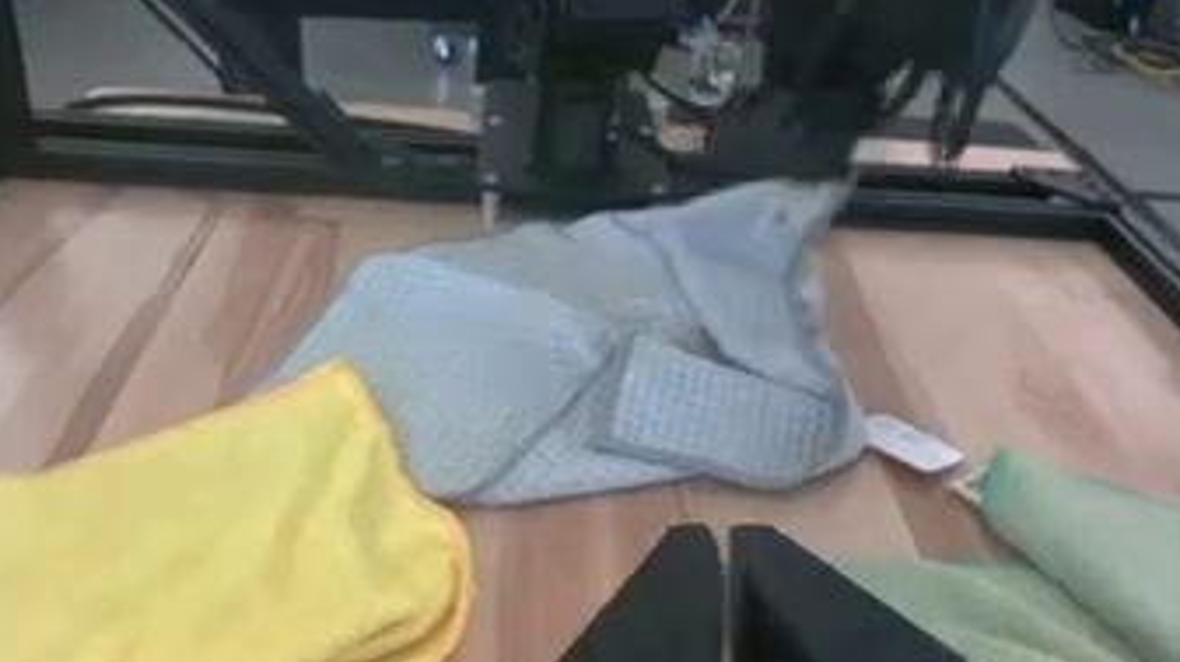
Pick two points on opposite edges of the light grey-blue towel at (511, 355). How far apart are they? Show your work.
Actual span: about 26.4 cm
Edges: (274, 374), (822, 331)
Span in pixels = sqrt((822 - 274)^2 + (374 - 331)^2) = 550 px
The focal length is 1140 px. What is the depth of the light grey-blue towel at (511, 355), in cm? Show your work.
Depth = focal length * actual span / span in pixels = 1140 * 26.4 / 550 = 54.7 cm
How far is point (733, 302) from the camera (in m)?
0.579
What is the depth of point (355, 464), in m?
0.480
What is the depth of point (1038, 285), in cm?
71.4
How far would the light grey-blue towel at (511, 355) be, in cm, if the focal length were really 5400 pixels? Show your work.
Depth = focal length * actual span / span in pixels = 5400 * 26.4 / 550 = 259.2 cm
